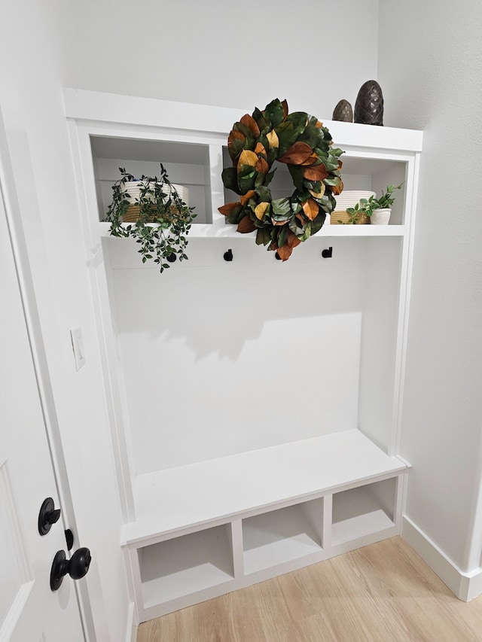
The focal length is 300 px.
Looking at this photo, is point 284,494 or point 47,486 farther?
point 284,494

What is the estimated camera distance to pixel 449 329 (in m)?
1.27

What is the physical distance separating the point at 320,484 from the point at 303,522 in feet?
1.36

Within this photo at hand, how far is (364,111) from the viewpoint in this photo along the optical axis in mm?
1290

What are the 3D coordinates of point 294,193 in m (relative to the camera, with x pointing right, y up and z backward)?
(0.20, 0.47, -1.11)

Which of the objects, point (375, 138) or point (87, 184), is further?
point (375, 138)

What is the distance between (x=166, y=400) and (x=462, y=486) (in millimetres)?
1346

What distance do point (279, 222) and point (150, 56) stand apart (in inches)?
34.7

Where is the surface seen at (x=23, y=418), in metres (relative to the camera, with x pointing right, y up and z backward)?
(-0.39, -0.18, -0.55)

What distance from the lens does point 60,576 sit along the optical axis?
0.61 m

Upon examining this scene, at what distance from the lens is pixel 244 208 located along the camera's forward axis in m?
1.08

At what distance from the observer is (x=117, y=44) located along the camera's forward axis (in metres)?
1.18

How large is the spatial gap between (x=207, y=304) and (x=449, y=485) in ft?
4.41

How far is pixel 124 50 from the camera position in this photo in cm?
120

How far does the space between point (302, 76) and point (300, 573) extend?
2.34m

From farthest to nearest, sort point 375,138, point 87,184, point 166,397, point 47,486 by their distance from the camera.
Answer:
1. point 166,397
2. point 375,138
3. point 87,184
4. point 47,486

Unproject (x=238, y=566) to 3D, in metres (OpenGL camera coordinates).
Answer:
(-0.01, -1.09, -1.35)

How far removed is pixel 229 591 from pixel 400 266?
1688 millimetres

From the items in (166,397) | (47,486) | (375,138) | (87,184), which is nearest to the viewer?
(47,486)

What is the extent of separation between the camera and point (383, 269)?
1560 mm

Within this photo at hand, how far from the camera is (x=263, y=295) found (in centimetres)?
154

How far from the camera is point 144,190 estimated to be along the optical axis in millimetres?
1038

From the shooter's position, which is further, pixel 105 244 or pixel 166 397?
pixel 166 397
